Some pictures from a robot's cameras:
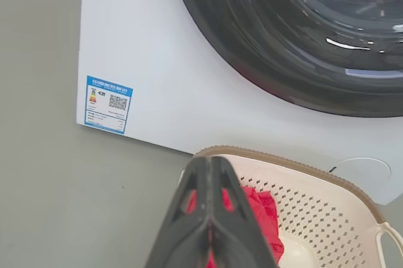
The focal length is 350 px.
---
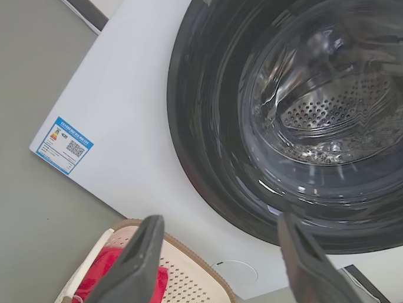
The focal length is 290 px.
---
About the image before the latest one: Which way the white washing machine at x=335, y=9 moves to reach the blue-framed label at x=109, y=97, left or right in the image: left.
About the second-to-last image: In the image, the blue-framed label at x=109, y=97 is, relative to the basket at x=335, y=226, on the left.
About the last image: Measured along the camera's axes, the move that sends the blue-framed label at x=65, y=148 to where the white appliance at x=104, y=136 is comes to 8.3 cm to the right, 1.6 cm up and 3.0 cm back.
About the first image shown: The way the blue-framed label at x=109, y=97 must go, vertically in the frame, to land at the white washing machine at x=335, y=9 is up.
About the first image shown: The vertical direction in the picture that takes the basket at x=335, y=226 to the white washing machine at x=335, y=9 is up.
